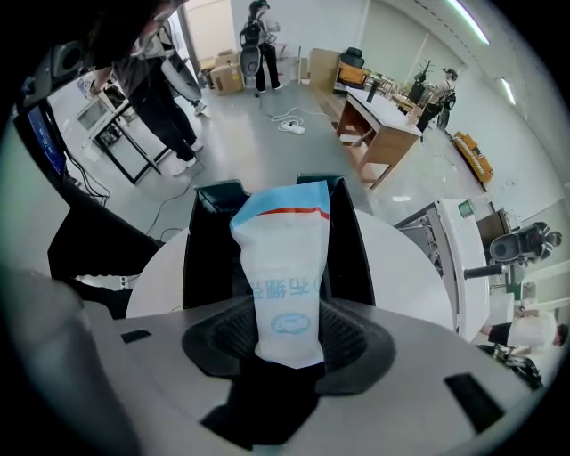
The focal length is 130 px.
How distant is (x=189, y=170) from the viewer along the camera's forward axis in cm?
103.5

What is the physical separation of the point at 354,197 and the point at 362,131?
0.775 m

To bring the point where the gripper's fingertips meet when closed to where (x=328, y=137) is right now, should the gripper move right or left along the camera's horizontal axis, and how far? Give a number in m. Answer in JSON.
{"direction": "right", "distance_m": 0.465}

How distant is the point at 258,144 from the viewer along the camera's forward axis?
1218 mm

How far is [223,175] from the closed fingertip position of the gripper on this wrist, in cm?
120.8

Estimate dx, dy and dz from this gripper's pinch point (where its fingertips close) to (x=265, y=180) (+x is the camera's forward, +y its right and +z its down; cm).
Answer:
(96.7, -17.7, -46.5)

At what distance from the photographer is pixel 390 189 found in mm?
1490

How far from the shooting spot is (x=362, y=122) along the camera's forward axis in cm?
110.4

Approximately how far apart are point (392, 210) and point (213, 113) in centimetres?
273.9

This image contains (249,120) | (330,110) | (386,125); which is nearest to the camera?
(386,125)

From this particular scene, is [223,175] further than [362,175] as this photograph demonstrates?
No

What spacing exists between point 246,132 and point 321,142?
0.845m

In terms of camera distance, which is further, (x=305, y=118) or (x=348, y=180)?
(x=305, y=118)

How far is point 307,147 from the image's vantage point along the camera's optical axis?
1254mm

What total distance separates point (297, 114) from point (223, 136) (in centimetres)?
102.5

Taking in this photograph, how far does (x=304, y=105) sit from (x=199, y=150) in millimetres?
1639

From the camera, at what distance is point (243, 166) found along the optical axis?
1104 mm

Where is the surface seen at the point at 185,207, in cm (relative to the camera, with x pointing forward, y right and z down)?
(91.2, -80.4, -18.3)

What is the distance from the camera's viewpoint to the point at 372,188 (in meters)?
1.436

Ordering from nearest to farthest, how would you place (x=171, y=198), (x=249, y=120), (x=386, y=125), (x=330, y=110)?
1. (x=386, y=125)
2. (x=171, y=198)
3. (x=249, y=120)
4. (x=330, y=110)

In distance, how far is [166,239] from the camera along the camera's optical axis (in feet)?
2.680

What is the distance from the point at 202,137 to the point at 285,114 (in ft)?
3.550

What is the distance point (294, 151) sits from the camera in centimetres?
121.5

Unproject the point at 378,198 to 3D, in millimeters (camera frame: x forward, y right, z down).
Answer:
(1429, 1084, -385)

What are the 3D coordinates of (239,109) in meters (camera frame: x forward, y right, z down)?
(1.496, -0.700, -1.732)
